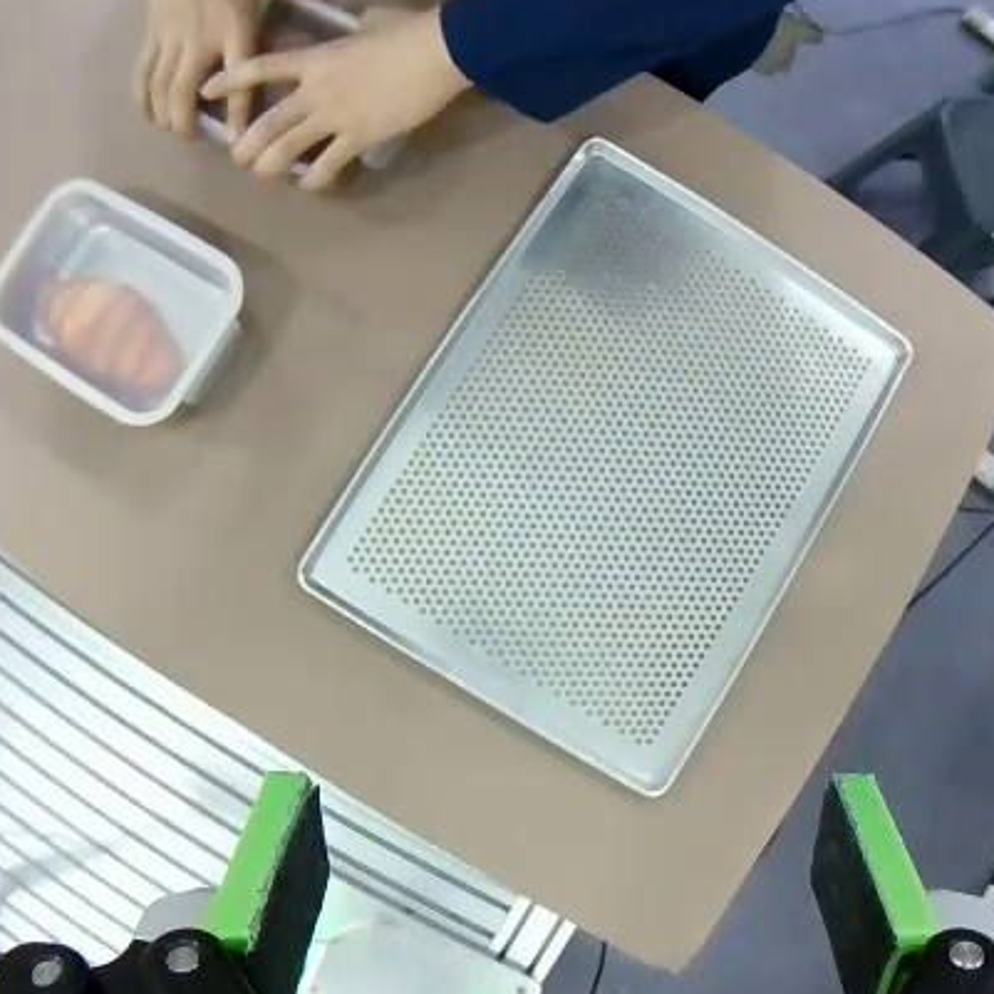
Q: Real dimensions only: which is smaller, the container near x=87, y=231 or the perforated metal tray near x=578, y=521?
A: the container
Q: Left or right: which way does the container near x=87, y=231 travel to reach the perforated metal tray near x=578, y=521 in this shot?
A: right
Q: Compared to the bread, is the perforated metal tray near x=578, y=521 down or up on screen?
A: down
